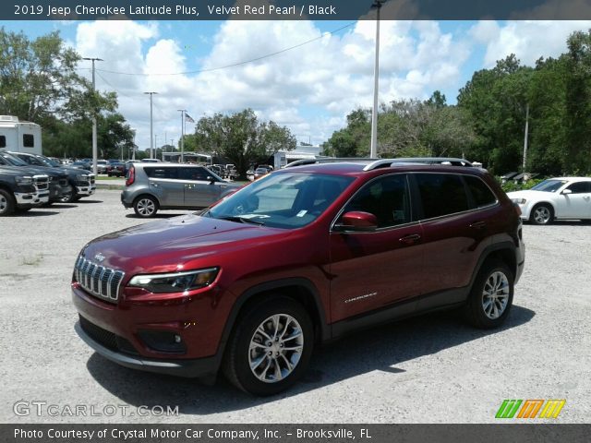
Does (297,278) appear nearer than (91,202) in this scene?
Yes

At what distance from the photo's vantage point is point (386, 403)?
12.8 ft

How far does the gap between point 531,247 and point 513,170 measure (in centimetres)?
6494

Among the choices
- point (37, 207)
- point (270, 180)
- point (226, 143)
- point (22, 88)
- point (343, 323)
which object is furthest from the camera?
point (226, 143)

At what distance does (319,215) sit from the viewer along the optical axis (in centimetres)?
438

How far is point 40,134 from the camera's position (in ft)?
84.2

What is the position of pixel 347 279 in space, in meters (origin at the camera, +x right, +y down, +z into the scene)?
(0.43, 0.47, 4.32)

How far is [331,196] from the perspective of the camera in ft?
15.2

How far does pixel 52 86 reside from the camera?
32625 millimetres

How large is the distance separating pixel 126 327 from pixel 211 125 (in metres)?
56.5

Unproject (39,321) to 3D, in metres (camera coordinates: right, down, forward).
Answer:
(-2.70, 1.05, 5.56)

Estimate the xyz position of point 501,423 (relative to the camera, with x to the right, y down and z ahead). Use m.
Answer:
(1.44, 1.41, 3.68)

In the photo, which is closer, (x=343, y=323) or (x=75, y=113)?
(x=343, y=323)

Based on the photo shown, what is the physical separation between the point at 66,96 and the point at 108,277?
32.9 meters

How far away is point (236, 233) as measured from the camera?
4.12m

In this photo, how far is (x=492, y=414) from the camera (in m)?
3.79

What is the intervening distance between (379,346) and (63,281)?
4656 millimetres

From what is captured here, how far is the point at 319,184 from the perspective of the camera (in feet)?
16.0

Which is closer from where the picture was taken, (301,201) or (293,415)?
(293,415)

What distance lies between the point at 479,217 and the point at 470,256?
1.50ft

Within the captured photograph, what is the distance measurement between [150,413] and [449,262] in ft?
10.0

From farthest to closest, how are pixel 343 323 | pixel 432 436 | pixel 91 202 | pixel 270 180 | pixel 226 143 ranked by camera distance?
pixel 226 143 > pixel 91 202 > pixel 270 180 > pixel 343 323 > pixel 432 436

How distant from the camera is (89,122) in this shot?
110 ft
